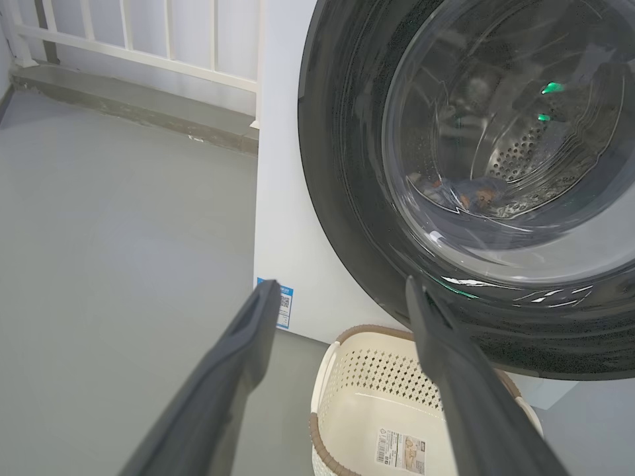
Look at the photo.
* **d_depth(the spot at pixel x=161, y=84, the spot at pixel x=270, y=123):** 30.9 in
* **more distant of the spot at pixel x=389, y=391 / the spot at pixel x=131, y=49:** The spot at pixel x=131, y=49
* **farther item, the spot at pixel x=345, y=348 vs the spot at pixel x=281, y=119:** The spot at pixel x=345, y=348
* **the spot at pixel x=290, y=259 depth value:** 18.9 in
